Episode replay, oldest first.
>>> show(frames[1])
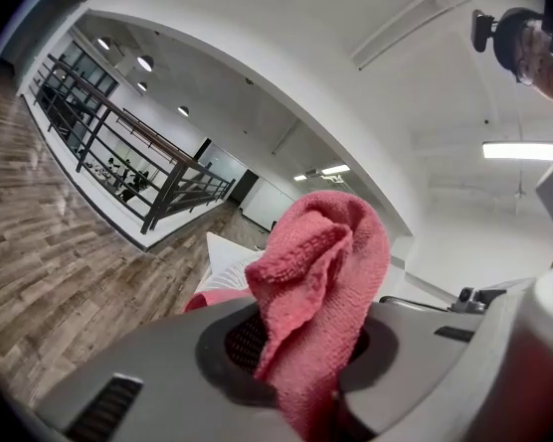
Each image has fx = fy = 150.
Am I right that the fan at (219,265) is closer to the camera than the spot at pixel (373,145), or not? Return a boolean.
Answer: True
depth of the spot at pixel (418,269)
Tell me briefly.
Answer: 1.88 metres from the camera.
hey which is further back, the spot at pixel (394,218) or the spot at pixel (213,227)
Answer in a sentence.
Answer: The farther one is the spot at pixel (213,227).
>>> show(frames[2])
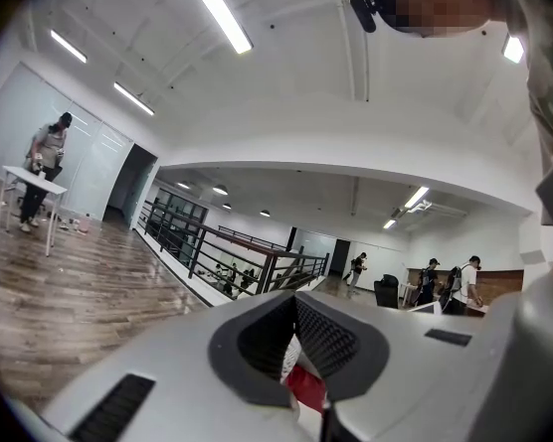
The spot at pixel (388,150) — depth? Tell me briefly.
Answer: About 1.34 metres from the camera.
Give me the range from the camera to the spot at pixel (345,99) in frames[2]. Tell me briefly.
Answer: Roughly 1.73 metres.
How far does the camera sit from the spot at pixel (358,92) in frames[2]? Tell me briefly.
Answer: Close to 1.54 metres.
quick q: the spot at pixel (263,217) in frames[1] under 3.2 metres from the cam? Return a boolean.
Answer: False
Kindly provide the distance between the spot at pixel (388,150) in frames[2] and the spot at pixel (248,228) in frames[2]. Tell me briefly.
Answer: Around 6.65 metres, point to point.
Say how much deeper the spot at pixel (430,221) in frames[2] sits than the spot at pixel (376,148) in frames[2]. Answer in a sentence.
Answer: It's 2.10 metres deeper.
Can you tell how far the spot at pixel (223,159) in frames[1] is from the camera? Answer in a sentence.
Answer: The spot at pixel (223,159) in frames[1] sits about 6.56 metres away.
